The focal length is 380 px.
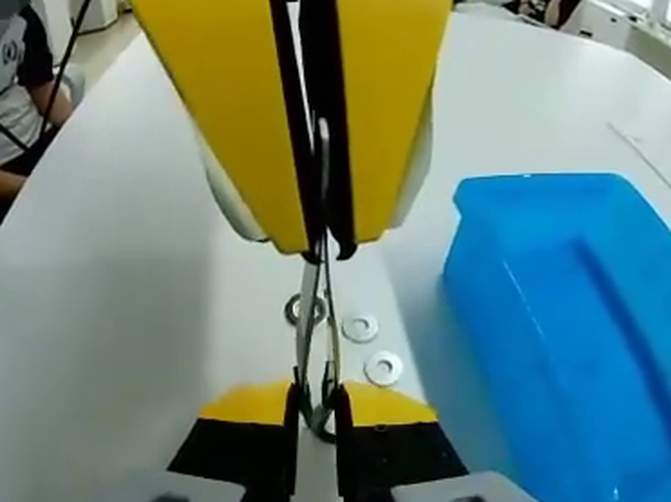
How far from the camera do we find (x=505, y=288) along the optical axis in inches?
5.01

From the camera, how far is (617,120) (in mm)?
355

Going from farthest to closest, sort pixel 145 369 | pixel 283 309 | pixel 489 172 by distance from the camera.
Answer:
pixel 489 172, pixel 283 309, pixel 145 369

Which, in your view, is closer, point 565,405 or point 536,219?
point 565,405

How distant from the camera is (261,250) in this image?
192mm

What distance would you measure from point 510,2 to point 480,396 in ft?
8.283

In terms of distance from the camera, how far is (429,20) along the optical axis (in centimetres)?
4.7

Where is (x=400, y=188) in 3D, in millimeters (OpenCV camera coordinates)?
(10, -10, 58)

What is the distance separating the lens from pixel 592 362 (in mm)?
151

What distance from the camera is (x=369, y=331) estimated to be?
164mm

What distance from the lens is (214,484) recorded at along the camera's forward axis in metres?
0.057

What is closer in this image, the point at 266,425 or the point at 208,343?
the point at 266,425

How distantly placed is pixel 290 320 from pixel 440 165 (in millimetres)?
155

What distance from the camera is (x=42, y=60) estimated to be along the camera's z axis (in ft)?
1.958

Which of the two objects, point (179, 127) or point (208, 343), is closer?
point (208, 343)

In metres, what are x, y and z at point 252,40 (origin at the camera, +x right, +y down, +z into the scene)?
(-0.011, -0.027, 0.043)

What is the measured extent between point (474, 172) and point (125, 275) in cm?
22.8

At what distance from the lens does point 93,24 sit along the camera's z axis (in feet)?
9.523

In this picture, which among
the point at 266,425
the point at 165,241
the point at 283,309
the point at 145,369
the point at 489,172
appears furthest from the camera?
the point at 489,172

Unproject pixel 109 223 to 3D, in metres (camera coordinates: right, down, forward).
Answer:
(-0.133, -0.014, 0.197)

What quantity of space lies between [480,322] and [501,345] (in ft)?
0.060

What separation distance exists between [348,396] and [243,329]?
0.077 m

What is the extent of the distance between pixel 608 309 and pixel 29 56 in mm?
1023
